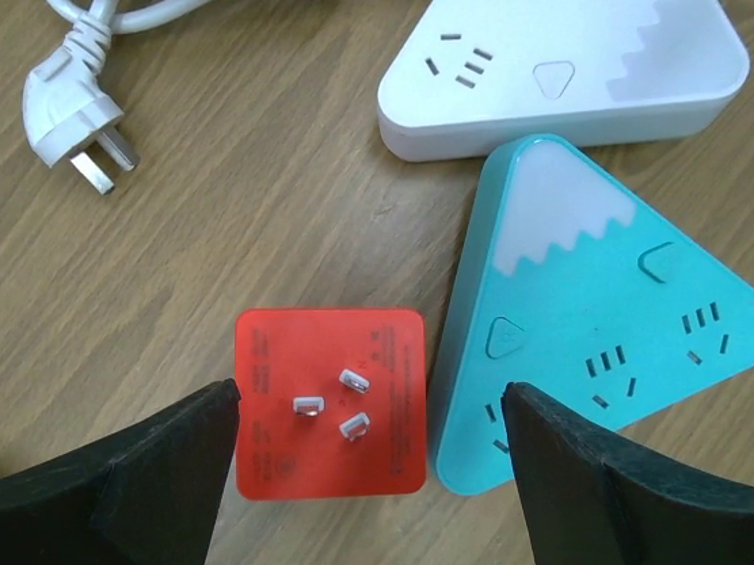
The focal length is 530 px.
Horizontally in the image, the red plug is, relative to the white triangular strip at (564, 68), to the left.
With the teal triangular strip at (605, 339) as the reference, the red plug lies to the left in the picture.
In this shot, the vertical image direction of the white triangular strip at (564, 68) with respect to the red plug is up.
